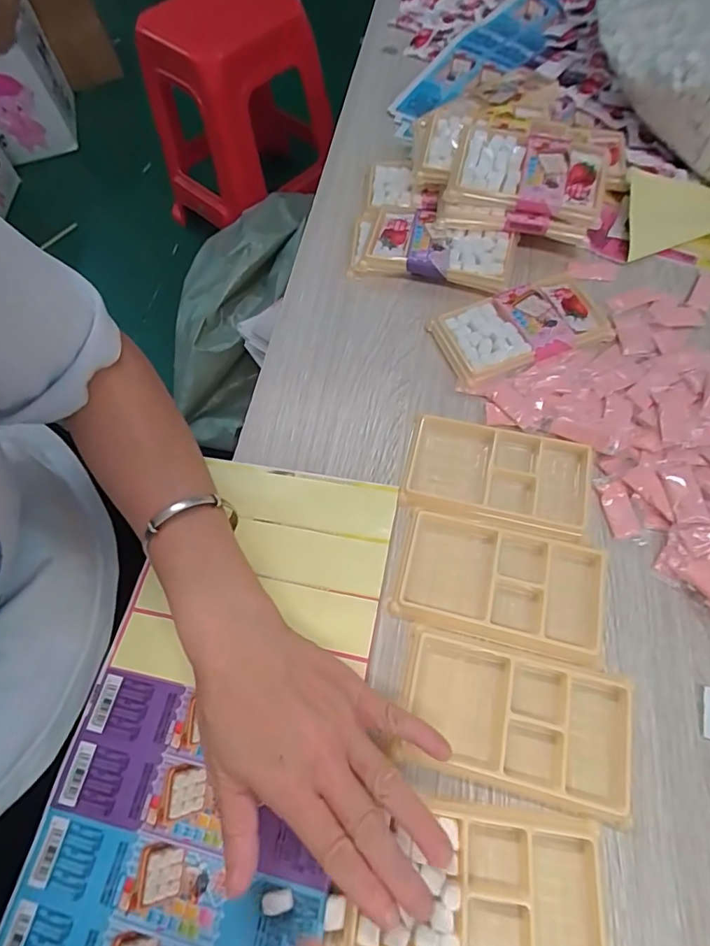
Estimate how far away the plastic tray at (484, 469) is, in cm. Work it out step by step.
Opposite edges: (408, 457), (589, 493)
True size ≈ 13.6 cm
Size in pixels = √((589 - 408)² + (493 - 457)²) = 185 px
Focal length ≈ 520 px
Distance = focal length × true size / size in pixels = 520 × 13.6 / 185 = 38.2 cm
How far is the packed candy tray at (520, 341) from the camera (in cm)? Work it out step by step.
Opposite edges: (445, 358), (592, 302)
True size ≈ 13.3 cm
Size in pixels = √((592 - 445)² + (358 - 302)²) = 157 px
Distance = focal length × true size / size in pixels = 520 × 13.3 / 157 = 44.1 cm
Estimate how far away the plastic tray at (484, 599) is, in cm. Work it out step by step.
Opposite edges: (399, 559), (603, 612)
True size ≈ 14.2 cm
Size in pixels = √((603 - 399)² + (612 - 559)²) = 211 px
Distance = focal length × true size / size in pixels = 520 × 14.2 / 211 = 35.0 cm
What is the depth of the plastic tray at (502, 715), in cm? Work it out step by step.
Opposite edges: (403, 694), (631, 756)
True size ≈ 14.3 cm
Size in pixels = √((631 - 403)² + (756 - 694)²) = 236 px
Distance = focal length × true size / size in pixels = 520 × 14.3 / 236 = 31.5 cm
